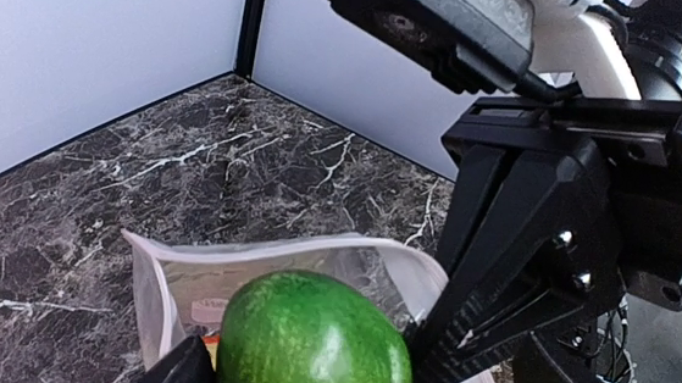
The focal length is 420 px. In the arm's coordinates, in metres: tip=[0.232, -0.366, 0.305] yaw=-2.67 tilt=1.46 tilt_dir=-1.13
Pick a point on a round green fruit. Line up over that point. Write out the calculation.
Round green fruit: pixel (310, 355)
Where the gripper would land: (365, 359)
Gap right in the image: about -0.015 m
Gap up in the image: about -0.007 m
Image right, in the arm's axes = (cos(yaw), sin(yaw)) = (cos(-2.67), sin(-2.67)) = (-0.891, -0.454)
Image up, in the arm's axes = (-sin(yaw), cos(yaw)) = (0.454, -0.891)
Move = gap right * image right + gap up * image up = -0.015 * (-0.891, -0.454) + (-0.007) * (0.454, -0.891) = (0.010, 0.013) m
New position = tip + move = (0.232, -0.366) + (0.010, 0.013) = (0.242, -0.353) m
Length of the move = sqrt(0.010^2 + 0.013^2) = 0.016 m
Already lined up (within 0.02 m)? 0.016 < 0.02, so yes
